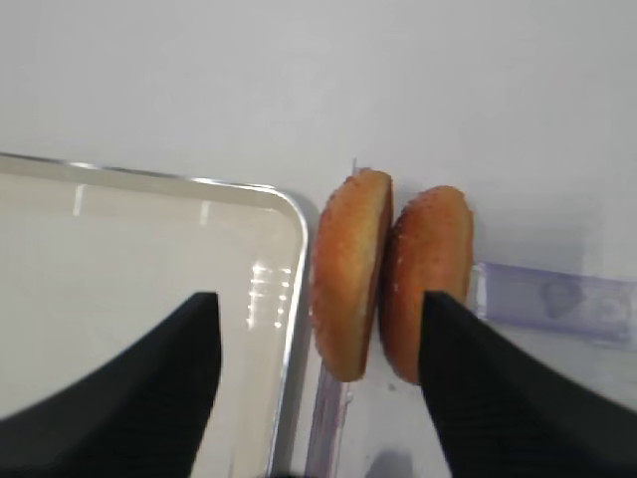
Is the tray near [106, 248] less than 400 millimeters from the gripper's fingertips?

Yes

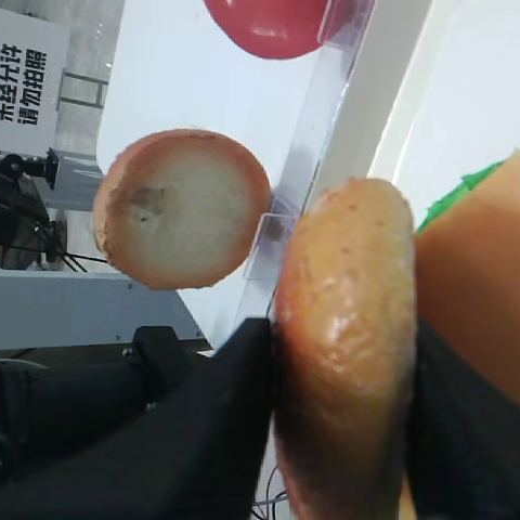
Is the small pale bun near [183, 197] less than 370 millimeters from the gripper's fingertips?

Yes

